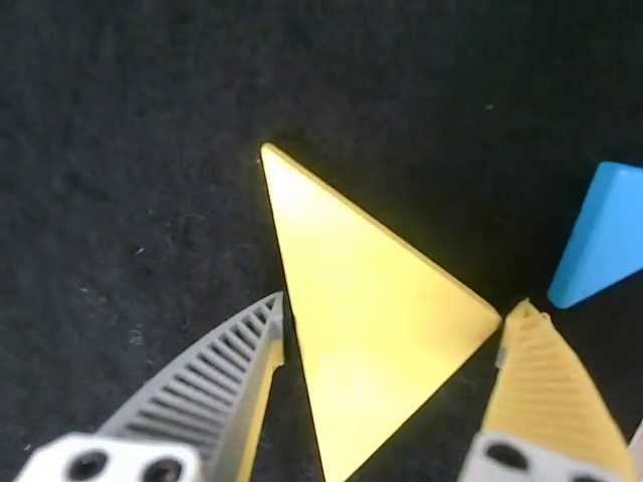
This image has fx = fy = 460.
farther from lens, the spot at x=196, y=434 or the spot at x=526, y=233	The spot at x=526, y=233
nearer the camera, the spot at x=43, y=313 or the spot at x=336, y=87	The spot at x=336, y=87
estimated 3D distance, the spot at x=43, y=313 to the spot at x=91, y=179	39 mm
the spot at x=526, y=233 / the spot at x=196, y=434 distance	82 mm
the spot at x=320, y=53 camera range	93 mm
